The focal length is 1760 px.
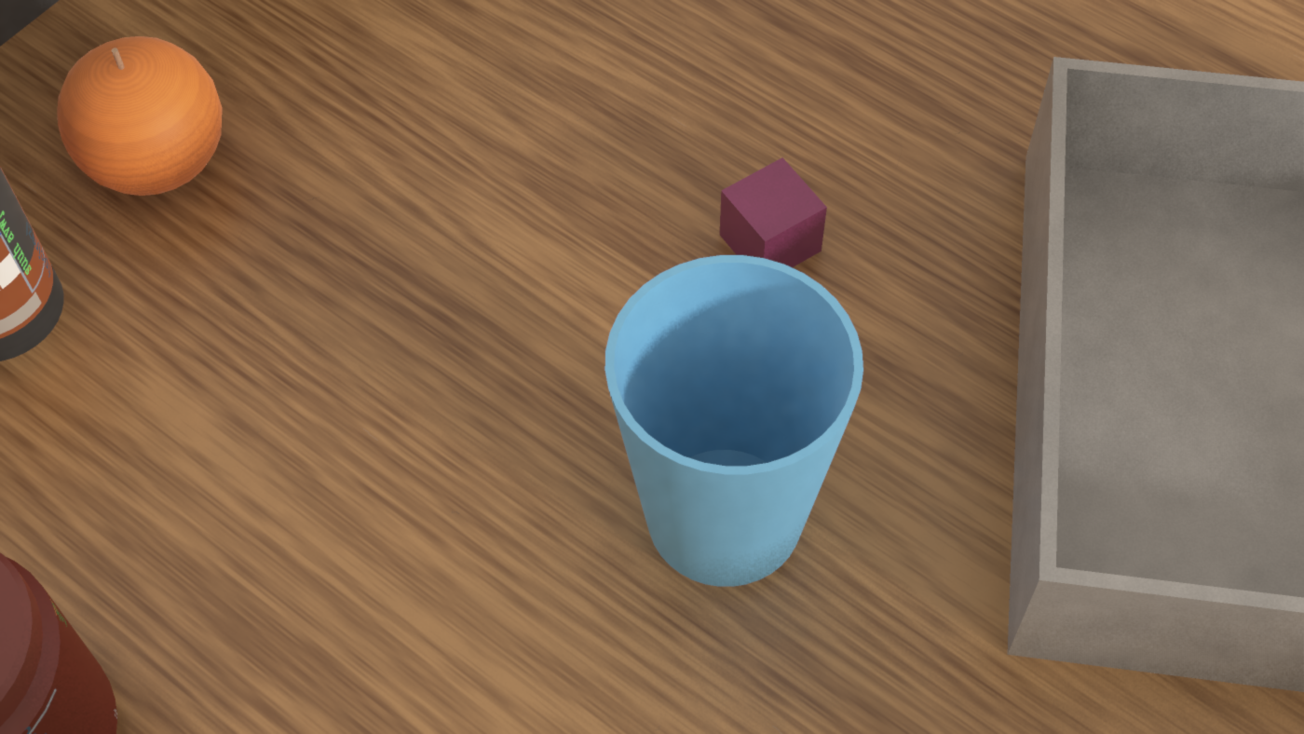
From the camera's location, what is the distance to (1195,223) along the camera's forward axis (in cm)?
73.7

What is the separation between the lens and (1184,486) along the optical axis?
0.672 metres

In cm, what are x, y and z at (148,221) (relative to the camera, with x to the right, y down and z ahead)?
(-21.4, -6.2, 74.5)

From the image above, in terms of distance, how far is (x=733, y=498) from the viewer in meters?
0.572

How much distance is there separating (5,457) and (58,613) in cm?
13.3

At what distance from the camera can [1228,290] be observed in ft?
2.358

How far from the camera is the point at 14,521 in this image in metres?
0.672

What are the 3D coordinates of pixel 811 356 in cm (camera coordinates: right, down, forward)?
(5.6, -0.4, 61.2)

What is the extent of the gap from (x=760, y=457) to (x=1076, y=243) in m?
0.169

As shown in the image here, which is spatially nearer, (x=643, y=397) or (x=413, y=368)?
(x=643, y=397)

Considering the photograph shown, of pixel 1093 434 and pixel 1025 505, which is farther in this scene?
pixel 1093 434

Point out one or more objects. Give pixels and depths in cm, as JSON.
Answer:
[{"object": "cube", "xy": [773, 216], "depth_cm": 70.6}]

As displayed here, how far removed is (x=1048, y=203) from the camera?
67.0 cm

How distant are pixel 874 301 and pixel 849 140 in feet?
0.277

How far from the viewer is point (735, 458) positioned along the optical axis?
678 mm

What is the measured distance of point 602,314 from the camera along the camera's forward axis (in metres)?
0.719

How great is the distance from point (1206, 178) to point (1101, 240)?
57mm

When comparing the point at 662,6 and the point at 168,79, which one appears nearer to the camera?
the point at 168,79
